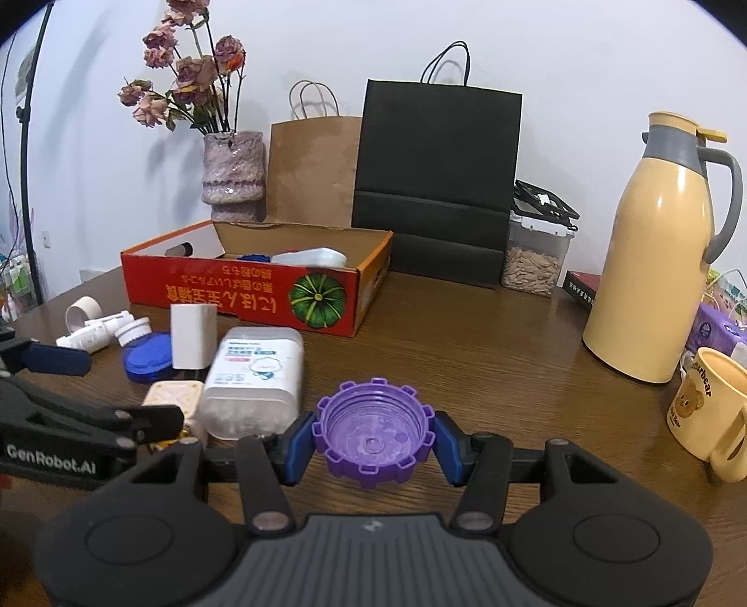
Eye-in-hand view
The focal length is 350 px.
Ignore everything else; how wide is the purple cap at (372,433)? Answer in mm. -> 45
Which of these two is further from the camera: the purple cap at (372,433), the red cardboard box at (190,264)? -> red cardboard box
Estimate how far from the lens the white charger at (193,321) is. Answer in mm. -> 243
